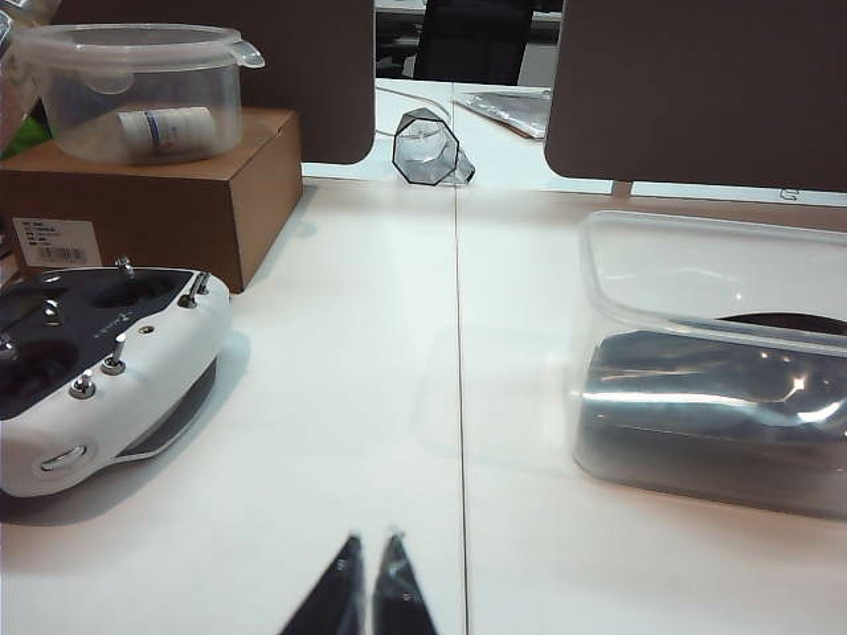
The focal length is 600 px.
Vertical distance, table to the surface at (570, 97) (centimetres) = 11.3
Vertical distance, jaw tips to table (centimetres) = 15.1
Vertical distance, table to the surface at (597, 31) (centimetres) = 17.7
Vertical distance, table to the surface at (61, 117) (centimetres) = 12.4
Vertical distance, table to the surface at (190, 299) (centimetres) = 5.8
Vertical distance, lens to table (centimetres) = 23.3
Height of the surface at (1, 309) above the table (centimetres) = 5.2
